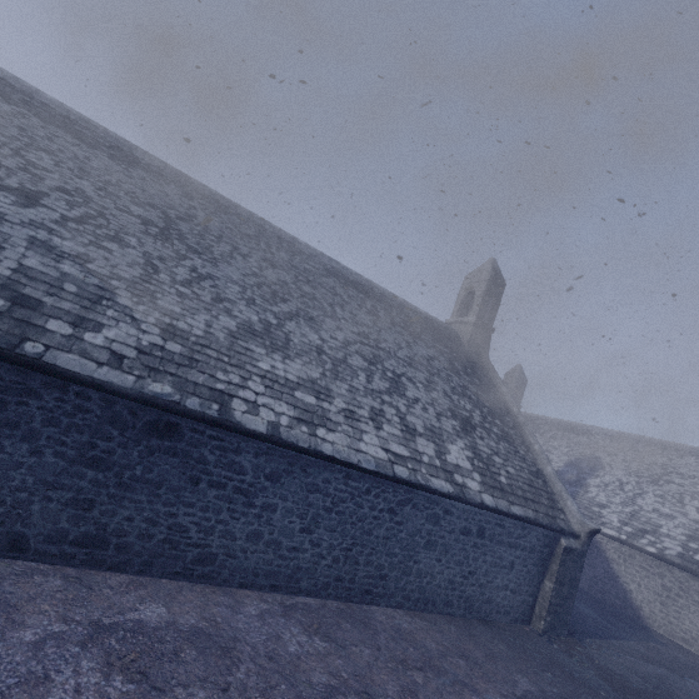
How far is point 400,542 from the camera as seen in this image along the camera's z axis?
9.37 metres

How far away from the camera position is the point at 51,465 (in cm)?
617

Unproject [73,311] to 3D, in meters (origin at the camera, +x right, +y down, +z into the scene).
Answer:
(-4.75, -0.64, 6.84)

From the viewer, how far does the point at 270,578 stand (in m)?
7.90

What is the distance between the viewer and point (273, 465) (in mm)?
7849

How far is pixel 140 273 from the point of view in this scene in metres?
8.46

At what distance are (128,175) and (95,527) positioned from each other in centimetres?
923

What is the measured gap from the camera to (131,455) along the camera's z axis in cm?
668

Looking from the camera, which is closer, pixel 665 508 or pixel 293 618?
pixel 293 618

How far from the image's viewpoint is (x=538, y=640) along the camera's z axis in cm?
1074

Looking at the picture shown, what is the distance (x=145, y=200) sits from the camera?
10.7m

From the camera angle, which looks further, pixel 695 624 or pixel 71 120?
pixel 695 624

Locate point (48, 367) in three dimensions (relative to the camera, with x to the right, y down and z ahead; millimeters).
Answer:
(-4504, 264, 5948)

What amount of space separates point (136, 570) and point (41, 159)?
9280 mm

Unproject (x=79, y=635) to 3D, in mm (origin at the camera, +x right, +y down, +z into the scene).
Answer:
(-3406, 3614, 5047)

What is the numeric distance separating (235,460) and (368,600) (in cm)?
461

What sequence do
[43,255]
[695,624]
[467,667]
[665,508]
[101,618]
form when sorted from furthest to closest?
[665,508], [695,624], [467,667], [43,255], [101,618]

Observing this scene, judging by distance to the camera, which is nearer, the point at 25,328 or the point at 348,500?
the point at 25,328

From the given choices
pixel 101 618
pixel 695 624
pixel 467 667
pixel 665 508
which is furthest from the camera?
pixel 665 508

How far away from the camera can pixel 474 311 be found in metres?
18.2

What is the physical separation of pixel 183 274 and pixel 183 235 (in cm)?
183

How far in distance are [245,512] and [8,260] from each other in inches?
238

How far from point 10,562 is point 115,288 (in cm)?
475
